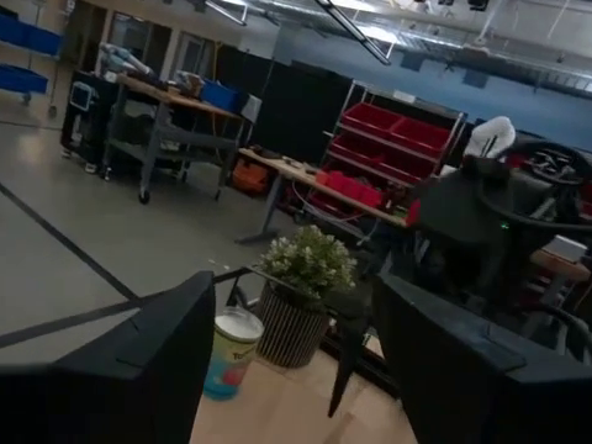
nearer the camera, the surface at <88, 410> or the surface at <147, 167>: surface at <88, 410>
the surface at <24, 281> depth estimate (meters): 1.97
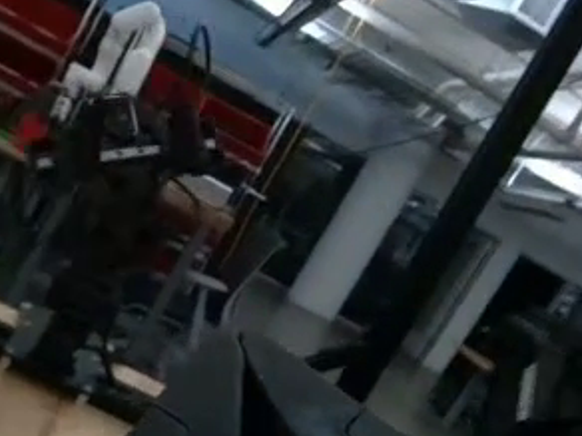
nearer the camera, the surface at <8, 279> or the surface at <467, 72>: surface at <8, 279>
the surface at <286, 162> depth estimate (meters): 5.09
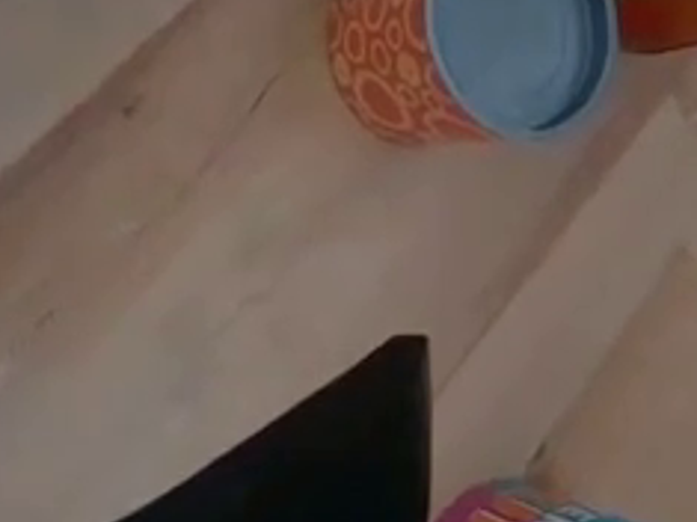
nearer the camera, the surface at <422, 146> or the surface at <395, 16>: surface at <395, 16>
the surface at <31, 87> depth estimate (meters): 0.25
